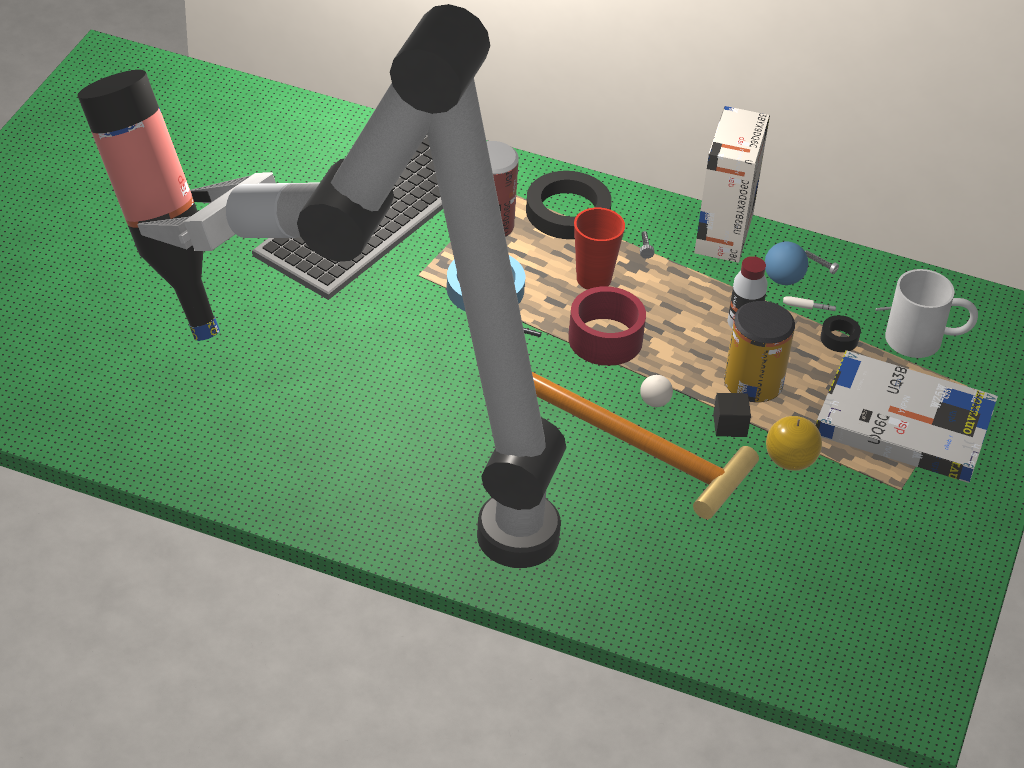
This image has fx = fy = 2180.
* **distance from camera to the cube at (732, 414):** 2.62 metres.
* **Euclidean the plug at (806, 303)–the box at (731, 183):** 0.18 metres.
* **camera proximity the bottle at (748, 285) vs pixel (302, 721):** The bottle at (748, 285).
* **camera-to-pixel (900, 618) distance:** 2.46 metres.
